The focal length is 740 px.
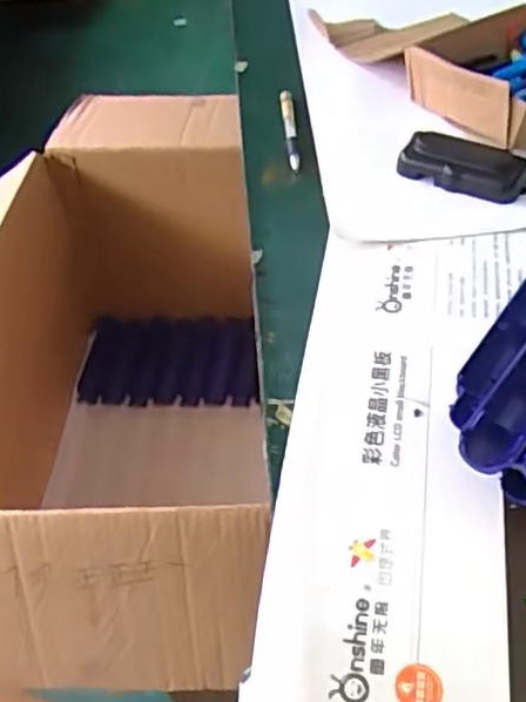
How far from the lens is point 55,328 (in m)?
1.091

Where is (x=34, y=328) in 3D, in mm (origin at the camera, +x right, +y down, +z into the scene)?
(-330, -33, 1089)

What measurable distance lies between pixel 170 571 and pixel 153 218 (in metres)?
0.607

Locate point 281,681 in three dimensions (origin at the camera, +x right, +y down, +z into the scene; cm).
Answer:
(0.9, 16.4, 36.3)

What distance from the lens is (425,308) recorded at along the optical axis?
0.527 metres

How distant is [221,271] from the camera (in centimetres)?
110.8

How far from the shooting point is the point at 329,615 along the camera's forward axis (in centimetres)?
37.2

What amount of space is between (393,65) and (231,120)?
31.2cm

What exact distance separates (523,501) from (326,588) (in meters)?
0.116

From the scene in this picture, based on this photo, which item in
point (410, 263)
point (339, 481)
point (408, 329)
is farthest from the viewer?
point (410, 263)

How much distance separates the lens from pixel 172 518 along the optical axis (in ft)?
1.923

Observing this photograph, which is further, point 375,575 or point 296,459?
point 296,459

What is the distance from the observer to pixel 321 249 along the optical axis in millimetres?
575

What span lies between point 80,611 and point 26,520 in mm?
93

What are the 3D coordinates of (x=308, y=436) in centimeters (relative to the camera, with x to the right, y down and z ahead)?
(2.8, 5.2, 45.1)

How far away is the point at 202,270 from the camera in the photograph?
110.5cm

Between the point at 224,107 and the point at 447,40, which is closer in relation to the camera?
the point at 447,40

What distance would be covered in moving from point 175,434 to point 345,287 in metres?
0.594

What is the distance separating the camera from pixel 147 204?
1.083 metres

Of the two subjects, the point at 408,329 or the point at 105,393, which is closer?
the point at 408,329

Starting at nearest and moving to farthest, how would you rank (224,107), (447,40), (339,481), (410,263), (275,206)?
1. (339,481)
2. (410,263)
3. (275,206)
4. (447,40)
5. (224,107)

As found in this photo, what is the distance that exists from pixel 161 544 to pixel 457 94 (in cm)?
47.0

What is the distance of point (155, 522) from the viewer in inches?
23.19
